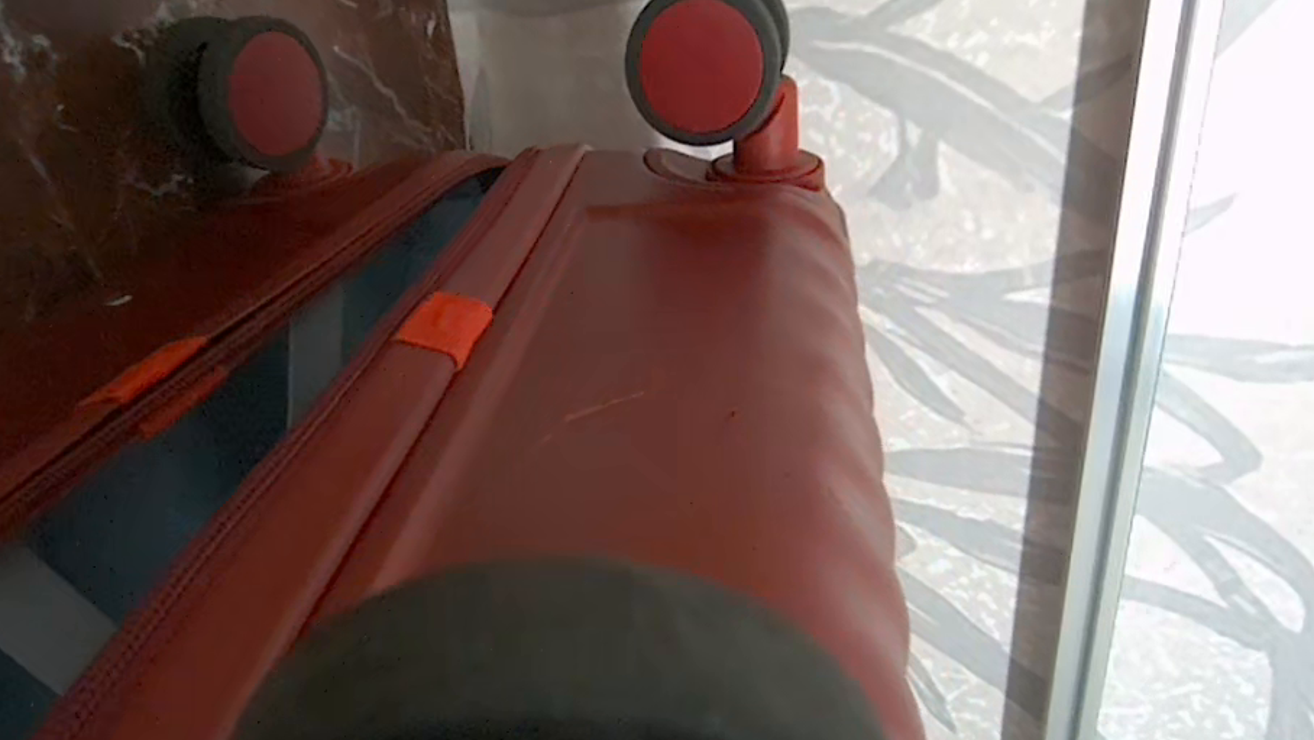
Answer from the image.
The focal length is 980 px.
Estimate the wheel at (242,73)'s real width, not how big it looks in the image.

Approximately 6.6 centimeters

